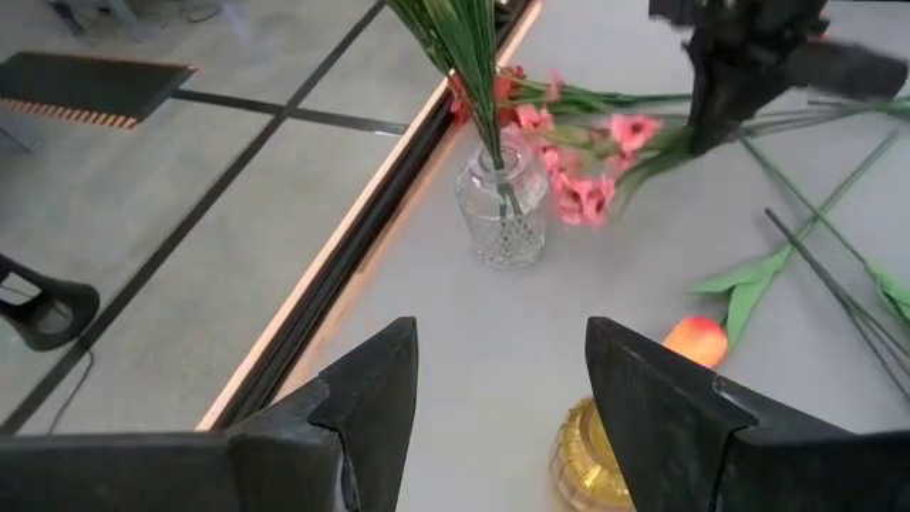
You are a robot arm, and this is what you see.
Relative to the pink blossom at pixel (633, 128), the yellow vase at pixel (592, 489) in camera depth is closer.
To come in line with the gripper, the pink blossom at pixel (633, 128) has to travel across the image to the left.
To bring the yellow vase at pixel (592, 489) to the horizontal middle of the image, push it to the left.
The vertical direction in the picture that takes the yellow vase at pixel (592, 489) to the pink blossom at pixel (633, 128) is up.
